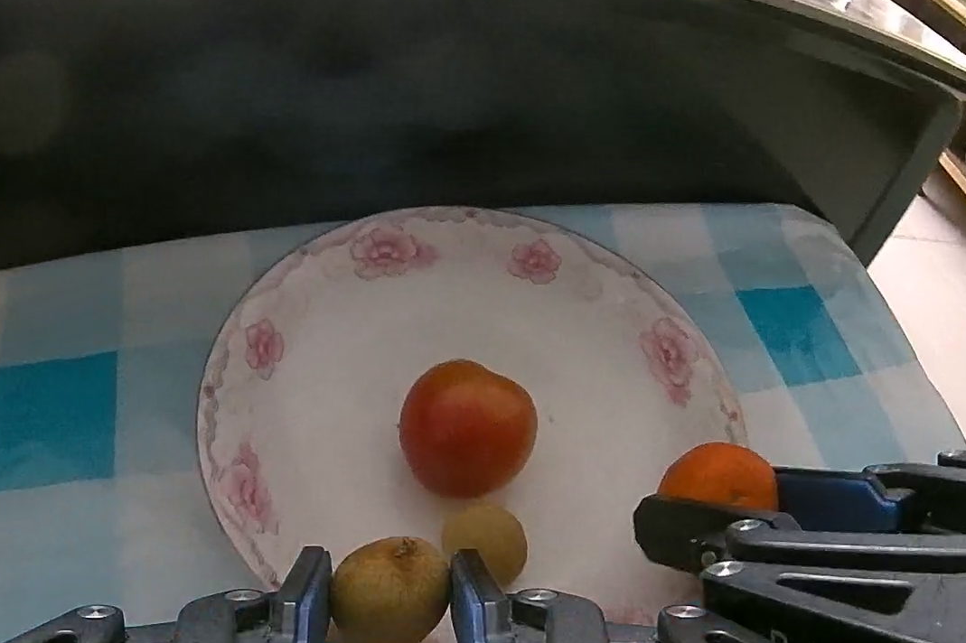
**After rotating the photo 90 degrees counterclockwise, is the red tomato at (467, 428) higher or lower than the orange tangerine at (718, 475)?**
Lower.

**If the orange tangerine at (718, 475) is pushed straight away from the red tomato at (467, 428), which way does the orange tangerine at (718, 475) slide in the image, left or right?**
Right.

